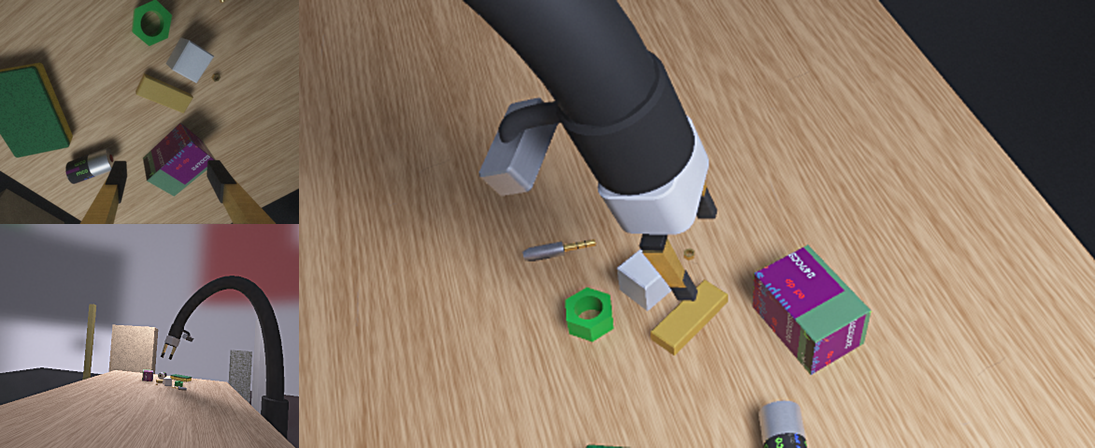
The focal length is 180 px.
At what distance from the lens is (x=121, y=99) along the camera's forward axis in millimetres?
244

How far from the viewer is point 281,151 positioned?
13.18 inches

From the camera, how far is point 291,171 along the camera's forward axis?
0.37 m

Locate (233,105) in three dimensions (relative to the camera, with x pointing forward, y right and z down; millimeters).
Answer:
(275, 127, -10)

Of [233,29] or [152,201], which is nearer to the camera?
[233,29]

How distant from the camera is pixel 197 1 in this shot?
0.672 ft

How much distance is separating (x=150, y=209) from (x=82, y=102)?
249 millimetres

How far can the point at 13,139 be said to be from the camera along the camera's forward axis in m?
0.22

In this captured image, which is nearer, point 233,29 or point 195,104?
point 233,29

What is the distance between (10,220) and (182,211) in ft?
4.46

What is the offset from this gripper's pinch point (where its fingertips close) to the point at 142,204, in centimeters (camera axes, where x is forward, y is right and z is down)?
(20.5, -2.7, 13.2)

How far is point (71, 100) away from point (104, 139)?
7.3cm

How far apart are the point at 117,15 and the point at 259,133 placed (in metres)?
0.28

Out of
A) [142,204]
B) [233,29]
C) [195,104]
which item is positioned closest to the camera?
[233,29]

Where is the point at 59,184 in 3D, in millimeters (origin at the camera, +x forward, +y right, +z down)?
(294, -144, 116)

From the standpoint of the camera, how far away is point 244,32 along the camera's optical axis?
0.748 feet

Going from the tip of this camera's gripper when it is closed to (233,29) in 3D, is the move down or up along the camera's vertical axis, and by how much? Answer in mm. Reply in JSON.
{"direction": "up", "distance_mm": 146}

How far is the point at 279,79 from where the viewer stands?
0.873 feet

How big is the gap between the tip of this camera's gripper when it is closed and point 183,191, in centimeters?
23.7

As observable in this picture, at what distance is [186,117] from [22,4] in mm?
234

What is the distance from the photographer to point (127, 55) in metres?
0.22

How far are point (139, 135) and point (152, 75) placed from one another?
93 mm

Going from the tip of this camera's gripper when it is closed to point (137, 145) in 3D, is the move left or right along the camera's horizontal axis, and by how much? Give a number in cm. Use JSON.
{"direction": "left", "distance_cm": 3.2}

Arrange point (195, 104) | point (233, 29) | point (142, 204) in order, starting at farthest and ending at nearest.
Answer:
point (142, 204), point (195, 104), point (233, 29)

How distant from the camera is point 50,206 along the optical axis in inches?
56.00

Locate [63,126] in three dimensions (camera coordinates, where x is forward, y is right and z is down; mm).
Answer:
(231, -109, 18)

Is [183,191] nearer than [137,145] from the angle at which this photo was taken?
No
